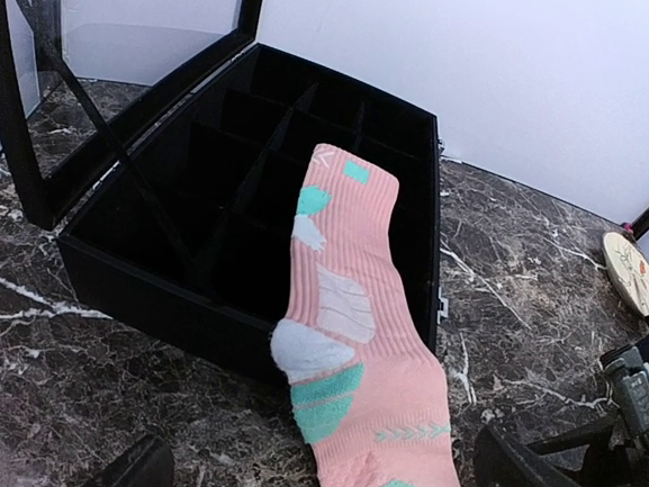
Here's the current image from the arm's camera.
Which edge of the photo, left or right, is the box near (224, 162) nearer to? Left
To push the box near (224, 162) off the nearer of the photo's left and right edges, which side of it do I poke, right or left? Right
